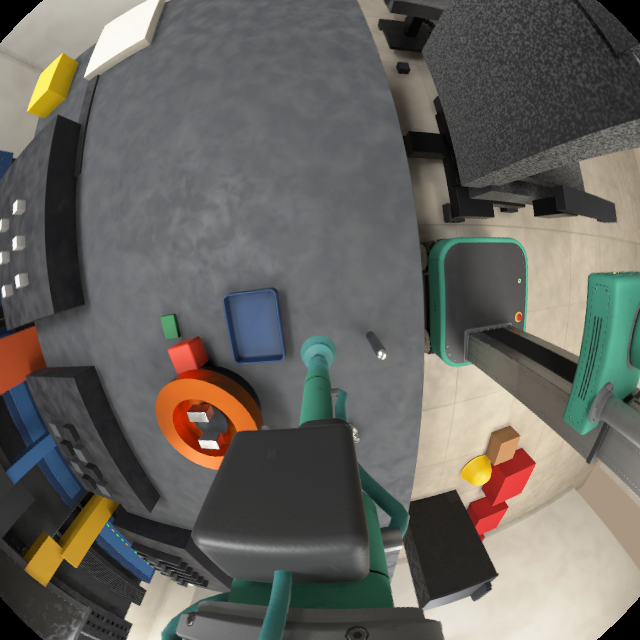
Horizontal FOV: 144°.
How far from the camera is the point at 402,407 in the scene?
463mm

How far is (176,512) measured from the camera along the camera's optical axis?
57.6 cm

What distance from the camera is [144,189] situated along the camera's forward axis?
14.32 inches

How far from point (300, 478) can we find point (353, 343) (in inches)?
15.48

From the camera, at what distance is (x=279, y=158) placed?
1.177ft

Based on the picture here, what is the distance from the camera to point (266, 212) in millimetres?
381

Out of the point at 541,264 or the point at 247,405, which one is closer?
the point at 247,405

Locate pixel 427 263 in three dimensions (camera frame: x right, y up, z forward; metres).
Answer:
(0.459, 0.241, 1.005)

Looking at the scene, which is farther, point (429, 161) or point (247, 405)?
point (429, 161)

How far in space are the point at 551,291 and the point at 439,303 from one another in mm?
1039

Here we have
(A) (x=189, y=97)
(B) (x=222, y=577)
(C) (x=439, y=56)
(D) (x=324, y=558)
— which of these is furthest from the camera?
(B) (x=222, y=577)

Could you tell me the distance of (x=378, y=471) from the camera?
505 mm

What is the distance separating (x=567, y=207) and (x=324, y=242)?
674mm

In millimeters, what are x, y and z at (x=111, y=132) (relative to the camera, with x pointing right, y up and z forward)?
(-471, 423, 323)

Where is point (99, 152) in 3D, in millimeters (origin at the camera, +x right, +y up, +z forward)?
(-503, 382, 333)

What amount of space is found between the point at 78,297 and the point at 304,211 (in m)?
0.538

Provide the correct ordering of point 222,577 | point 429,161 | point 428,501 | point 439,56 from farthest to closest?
point 428,501, point 429,161, point 222,577, point 439,56

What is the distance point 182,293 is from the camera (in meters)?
0.412

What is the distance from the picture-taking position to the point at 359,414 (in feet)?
1.528

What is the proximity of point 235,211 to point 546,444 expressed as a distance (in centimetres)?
275.9

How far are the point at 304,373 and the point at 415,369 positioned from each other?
0.204 m

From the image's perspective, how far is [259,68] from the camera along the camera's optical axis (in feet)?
1.009

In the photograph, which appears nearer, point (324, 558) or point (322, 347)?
point (324, 558)
